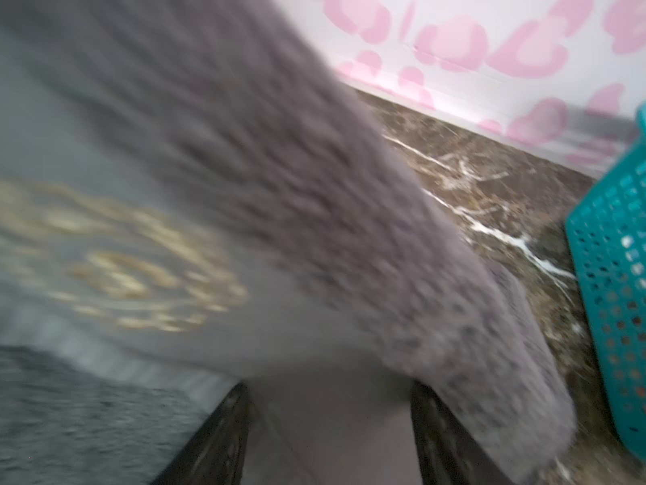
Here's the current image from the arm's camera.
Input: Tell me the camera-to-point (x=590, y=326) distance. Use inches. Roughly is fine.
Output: 9
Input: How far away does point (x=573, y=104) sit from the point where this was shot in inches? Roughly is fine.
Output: 12
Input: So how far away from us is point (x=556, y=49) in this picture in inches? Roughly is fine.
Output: 10
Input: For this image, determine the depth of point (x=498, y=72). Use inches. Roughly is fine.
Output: 11
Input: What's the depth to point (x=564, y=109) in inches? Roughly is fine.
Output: 12
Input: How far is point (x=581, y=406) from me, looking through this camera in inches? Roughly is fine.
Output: 8
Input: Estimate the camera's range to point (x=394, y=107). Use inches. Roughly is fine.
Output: 12
